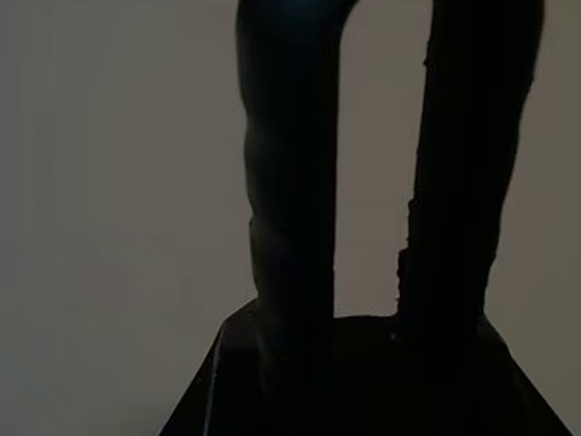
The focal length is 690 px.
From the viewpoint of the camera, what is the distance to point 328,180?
59 mm

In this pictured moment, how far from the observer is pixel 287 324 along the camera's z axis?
0.215ft

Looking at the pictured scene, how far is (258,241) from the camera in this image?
0.208 feet

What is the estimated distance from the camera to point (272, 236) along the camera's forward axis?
61 mm

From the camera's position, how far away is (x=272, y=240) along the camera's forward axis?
61 mm
